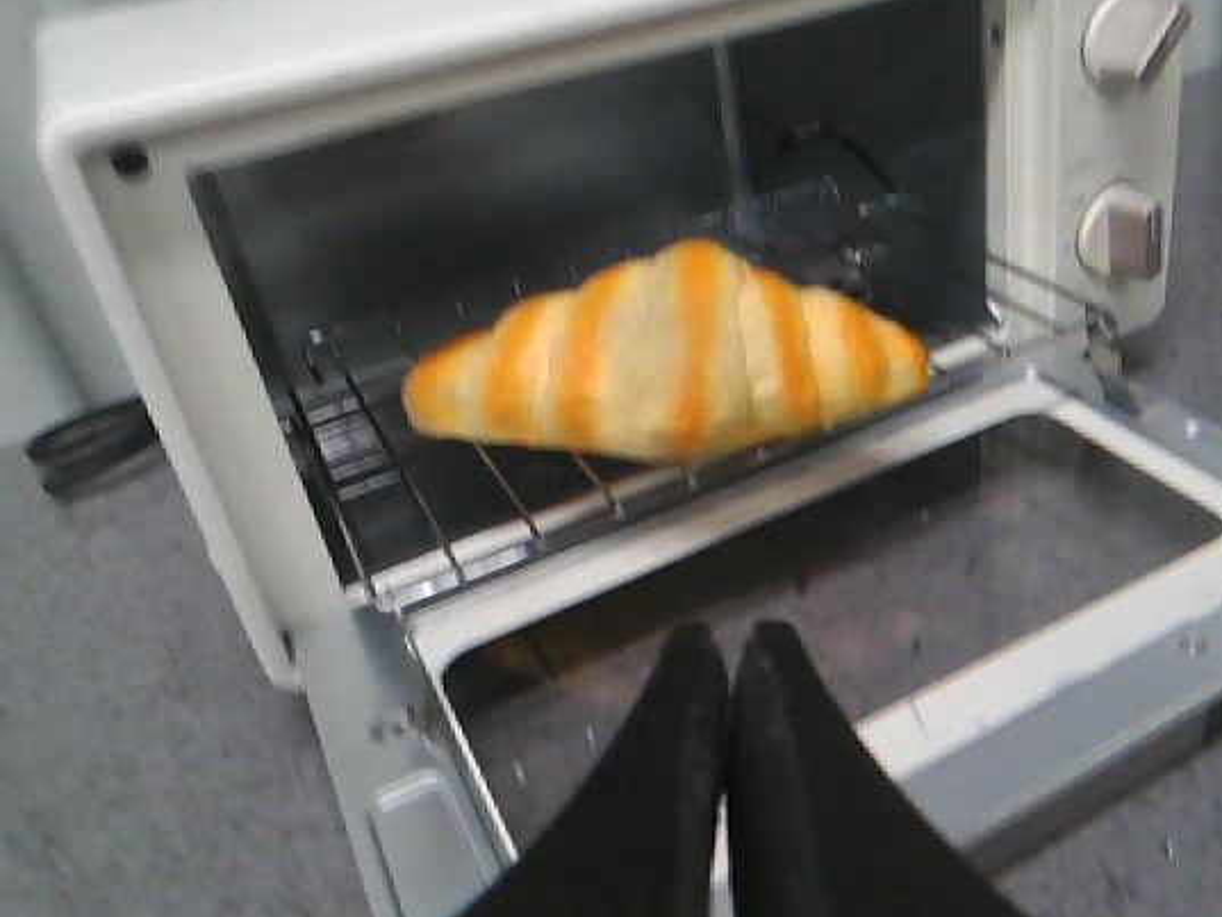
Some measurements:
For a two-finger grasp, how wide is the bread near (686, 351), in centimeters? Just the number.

6.2

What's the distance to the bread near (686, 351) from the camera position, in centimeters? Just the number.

31.2

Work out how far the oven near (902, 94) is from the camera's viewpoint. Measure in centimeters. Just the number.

42.7

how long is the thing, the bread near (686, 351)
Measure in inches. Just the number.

5.7

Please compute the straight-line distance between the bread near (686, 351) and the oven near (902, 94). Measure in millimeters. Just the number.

172

